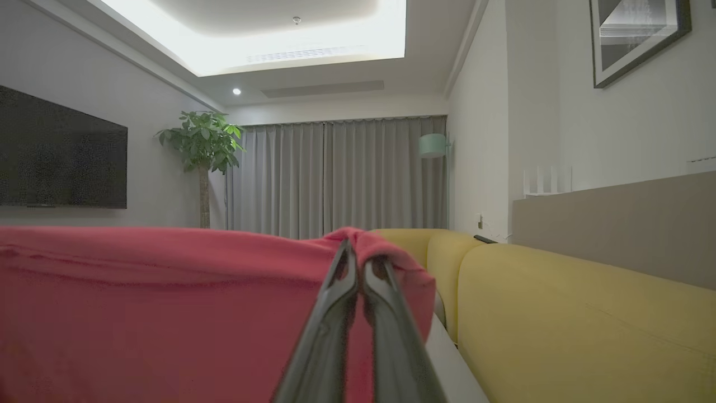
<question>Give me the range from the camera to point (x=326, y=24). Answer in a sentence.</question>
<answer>Along the camera's viewing axis, point (x=326, y=24) is 2.44 m out.</answer>
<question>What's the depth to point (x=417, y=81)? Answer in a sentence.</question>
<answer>The scene depth at point (x=417, y=81) is 3.11 m.</answer>
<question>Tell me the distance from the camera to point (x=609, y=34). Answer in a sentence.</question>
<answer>From where the picture was taken, point (x=609, y=34) is about 1.04 m away.</answer>
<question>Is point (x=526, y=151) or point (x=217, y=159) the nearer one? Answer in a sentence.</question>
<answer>Of point (x=526, y=151) and point (x=217, y=159), the lower depth value goes to point (x=526, y=151).</answer>
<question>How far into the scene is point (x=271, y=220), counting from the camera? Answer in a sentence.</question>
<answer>Point (x=271, y=220) appears at a camera distance of 3.67 m.</answer>
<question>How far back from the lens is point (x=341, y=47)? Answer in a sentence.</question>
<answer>The z-distance from the camera to point (x=341, y=47) is 2.70 m.</answer>
